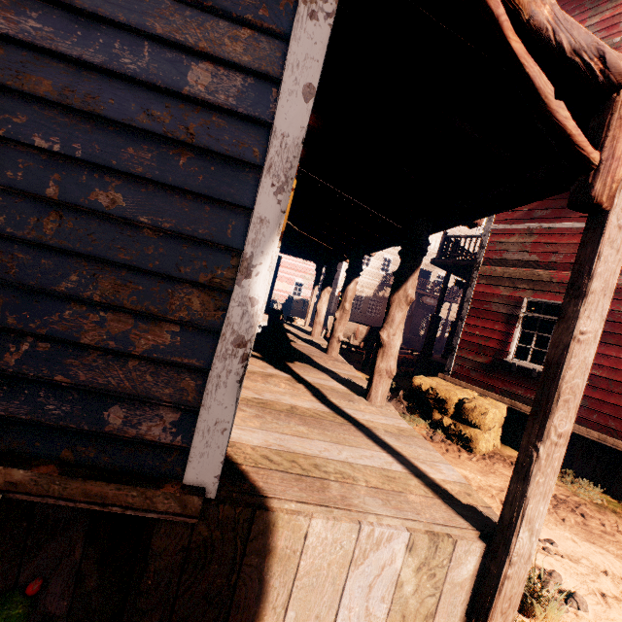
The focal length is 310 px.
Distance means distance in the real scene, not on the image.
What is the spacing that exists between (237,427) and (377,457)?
3.82 ft

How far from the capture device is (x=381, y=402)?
401cm

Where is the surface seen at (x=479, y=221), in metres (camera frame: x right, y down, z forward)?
(2.04, -1.09, 3.77)

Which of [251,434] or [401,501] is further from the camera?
[251,434]

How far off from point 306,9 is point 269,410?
282cm

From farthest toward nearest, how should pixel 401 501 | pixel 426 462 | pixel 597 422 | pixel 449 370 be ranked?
pixel 449 370
pixel 597 422
pixel 426 462
pixel 401 501

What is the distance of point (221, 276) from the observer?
62.1 inches

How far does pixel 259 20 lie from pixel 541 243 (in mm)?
7791

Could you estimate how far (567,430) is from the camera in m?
1.73

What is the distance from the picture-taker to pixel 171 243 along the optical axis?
60.7 inches

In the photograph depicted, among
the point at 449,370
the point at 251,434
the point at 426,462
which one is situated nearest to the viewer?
the point at 251,434

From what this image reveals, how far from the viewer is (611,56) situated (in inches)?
62.4

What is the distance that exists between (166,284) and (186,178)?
527 millimetres

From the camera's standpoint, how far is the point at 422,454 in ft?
9.30

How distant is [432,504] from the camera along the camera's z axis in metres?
2.10

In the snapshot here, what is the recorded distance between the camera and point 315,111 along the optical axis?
3.44m

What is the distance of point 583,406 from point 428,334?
6.37 metres

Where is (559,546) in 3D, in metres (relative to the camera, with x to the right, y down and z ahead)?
(3.02, 2.86, 3.78)

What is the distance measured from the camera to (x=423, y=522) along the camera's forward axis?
189 cm

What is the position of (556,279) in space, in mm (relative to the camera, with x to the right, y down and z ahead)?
(5286, -680, 6699)

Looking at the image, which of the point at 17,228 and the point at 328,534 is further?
the point at 328,534

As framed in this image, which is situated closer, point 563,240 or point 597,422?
point 597,422

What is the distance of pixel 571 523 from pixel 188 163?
6313 millimetres
